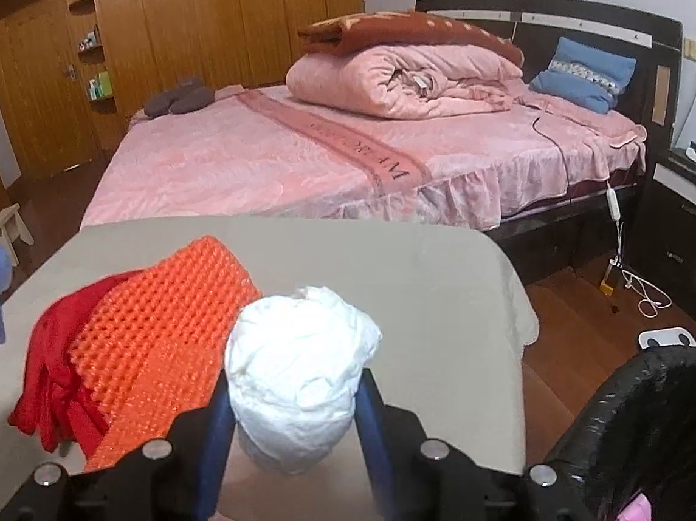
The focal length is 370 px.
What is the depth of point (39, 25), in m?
2.17
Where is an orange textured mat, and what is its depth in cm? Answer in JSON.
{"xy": [167, 342], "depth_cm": 23.4}
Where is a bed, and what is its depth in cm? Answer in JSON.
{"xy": [355, 160], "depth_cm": 75.2}
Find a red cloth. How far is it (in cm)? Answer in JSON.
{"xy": [64, 372], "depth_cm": 19.9}
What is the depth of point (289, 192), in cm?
67.2
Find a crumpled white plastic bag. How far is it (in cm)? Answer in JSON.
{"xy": [301, 372], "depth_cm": 10.2}
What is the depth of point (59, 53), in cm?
243.0
